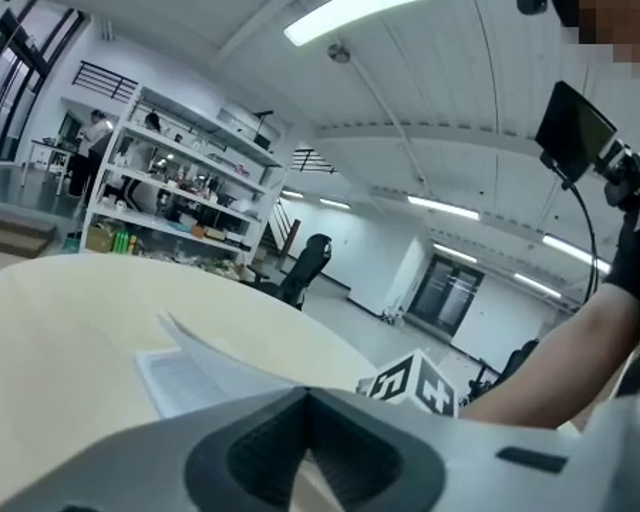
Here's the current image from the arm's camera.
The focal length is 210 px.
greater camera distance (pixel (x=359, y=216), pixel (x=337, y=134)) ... pixel (x=359, y=216)
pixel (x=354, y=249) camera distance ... 18 feet
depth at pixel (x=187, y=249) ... 9 feet
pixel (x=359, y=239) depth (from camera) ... 18 feet
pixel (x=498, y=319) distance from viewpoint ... 15 feet
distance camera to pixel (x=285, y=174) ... 10 feet
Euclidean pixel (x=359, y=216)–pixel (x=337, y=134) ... 9 feet
